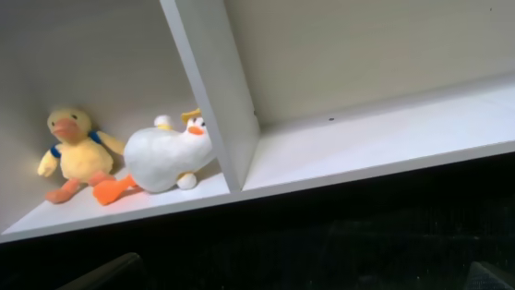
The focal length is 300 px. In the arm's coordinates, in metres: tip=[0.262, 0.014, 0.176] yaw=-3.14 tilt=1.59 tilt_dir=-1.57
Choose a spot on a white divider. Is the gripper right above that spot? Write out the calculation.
White divider: pixel (212, 92)
Where the gripper would land: below the picture
Offset right in the picture ~ -0.075 m
Offset up in the picture ~ 0.213 m
Picture right, in the arm's axes = (cos(yaw), sin(yaw)) = (cos(-3.14), sin(-3.14)) = (-1.000, -0.002)
Picture up, in the arm's axes = (-sin(yaw), cos(yaw)) = (0.002, -1.000)
Move = offset right * picture right + offset up * picture up = -0.075 * (-1.000, -0.002) + 0.213 * (0.002, -1.000) = (0.075, -0.213) m
New position = tip + move = (0.262, 0.014) + (0.075, -0.213) = (0.337, -0.199) m
Distance to move = sqrt(0.075**2 + (-0.213)**2) = 0.226 m
Lined up (within 0.02 m)? 0.226 >= 0.02, so no
